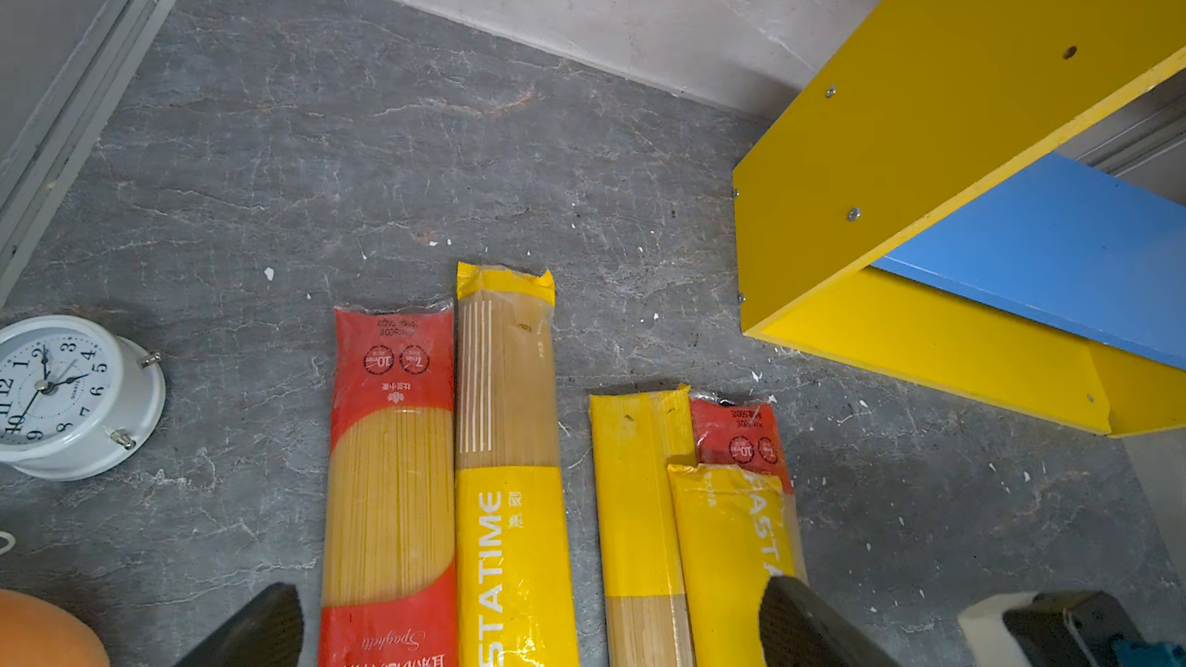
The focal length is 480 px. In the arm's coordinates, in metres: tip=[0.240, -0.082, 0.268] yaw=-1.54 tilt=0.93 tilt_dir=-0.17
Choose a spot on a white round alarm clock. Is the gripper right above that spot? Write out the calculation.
White round alarm clock: pixel (56, 394)
Spot straight below the gripper: (435, 594)
Gap right in the image ≈ -0.224 m
Gap up in the image ≈ 0.100 m
Image right, in the arm's axes = (cos(yaw), sin(yaw)) = (cos(-1.54), sin(-1.54)) = (0.031, -1.000)
Image up, in the arm's axes = (-sin(yaw), cos(yaw)) = (1.000, 0.031)
Move = gap right × image right + gap up × image up = -0.224 × (0.031, -1.000) + 0.100 × (1.000, 0.031) = (0.093, 0.227) m
Goal = tip + move = (0.240, -0.082) + (0.093, 0.227) = (0.333, 0.145) m
Length of the move = √(0.093² + 0.227²) = 0.245 m
Lined up (within 0.02 m)? 0.245 ≥ 0.02, so no
